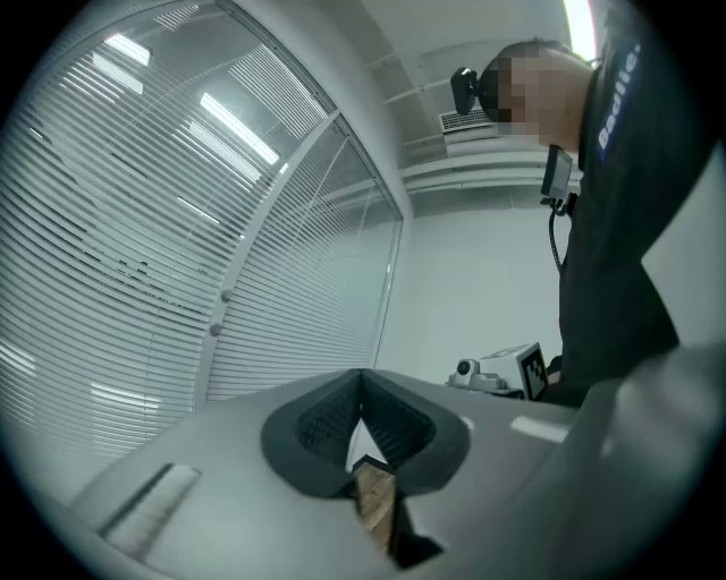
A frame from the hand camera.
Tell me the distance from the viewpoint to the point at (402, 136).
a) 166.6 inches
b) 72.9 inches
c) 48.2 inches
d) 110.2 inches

c) 48.2 inches

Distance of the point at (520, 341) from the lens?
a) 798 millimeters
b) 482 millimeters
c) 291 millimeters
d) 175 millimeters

a) 798 millimeters

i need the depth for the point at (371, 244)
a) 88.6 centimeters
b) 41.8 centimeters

a) 88.6 centimeters

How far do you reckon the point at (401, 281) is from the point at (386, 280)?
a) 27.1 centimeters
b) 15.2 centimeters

b) 15.2 centimeters

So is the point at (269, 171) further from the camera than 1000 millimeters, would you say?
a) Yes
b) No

b) No

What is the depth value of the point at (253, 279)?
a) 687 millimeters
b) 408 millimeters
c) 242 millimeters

b) 408 millimeters

